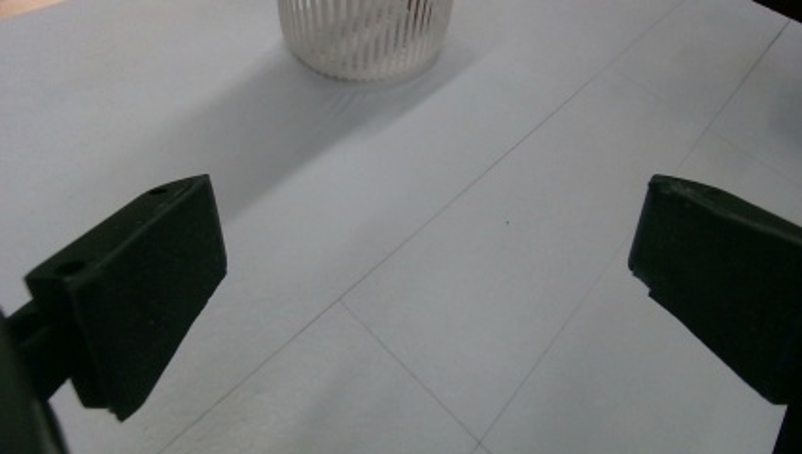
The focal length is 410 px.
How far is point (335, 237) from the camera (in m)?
0.226
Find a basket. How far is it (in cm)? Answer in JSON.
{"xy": [366, 36], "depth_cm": 25.7}
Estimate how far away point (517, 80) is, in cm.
31.8
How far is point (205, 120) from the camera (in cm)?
25.5
